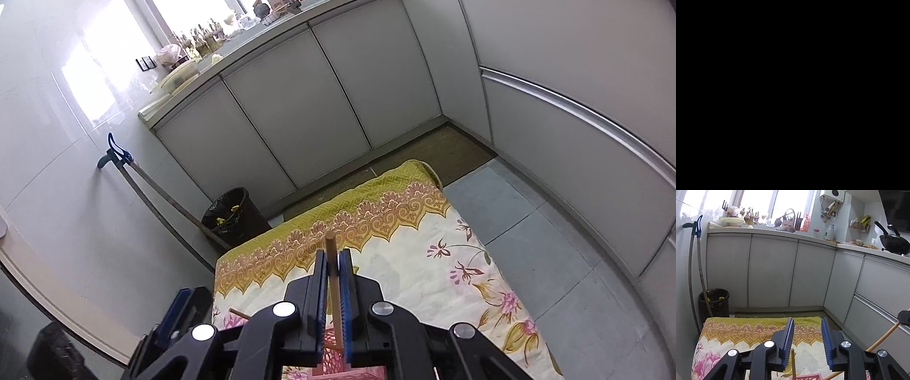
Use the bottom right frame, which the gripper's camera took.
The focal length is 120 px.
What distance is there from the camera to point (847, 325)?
953 millimetres

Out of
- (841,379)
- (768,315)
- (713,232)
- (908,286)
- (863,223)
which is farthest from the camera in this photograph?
(863,223)

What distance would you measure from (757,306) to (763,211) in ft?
4.095

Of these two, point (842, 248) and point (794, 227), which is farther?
point (794, 227)

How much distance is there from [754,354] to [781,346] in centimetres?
2.1

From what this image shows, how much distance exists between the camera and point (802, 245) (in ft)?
3.464

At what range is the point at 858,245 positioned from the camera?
52.66 inches

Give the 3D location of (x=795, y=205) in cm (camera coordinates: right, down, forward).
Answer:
(0.3, -116.8, 151.2)

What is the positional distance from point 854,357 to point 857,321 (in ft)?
3.105

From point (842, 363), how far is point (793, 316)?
3.848ft

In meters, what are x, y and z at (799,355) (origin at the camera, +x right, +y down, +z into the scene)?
(0.017, 0.260, 0.398)

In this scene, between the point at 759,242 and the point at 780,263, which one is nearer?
the point at 759,242

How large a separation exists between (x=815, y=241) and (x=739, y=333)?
95.8 centimetres

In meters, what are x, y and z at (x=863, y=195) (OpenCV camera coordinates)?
(0.856, -1.191, 1.058)

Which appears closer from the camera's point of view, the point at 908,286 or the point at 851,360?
the point at 851,360

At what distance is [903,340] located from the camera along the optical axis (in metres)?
0.440

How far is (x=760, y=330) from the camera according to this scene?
49.2cm

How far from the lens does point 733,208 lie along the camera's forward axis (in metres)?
1.160

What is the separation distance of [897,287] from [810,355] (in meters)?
0.633

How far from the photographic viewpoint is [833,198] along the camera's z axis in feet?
4.404

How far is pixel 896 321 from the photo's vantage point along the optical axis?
0.518 m

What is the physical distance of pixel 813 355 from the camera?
40.1cm

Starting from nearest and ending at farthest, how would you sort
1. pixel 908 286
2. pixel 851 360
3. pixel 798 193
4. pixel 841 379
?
1. pixel 851 360
2. pixel 841 379
3. pixel 908 286
4. pixel 798 193
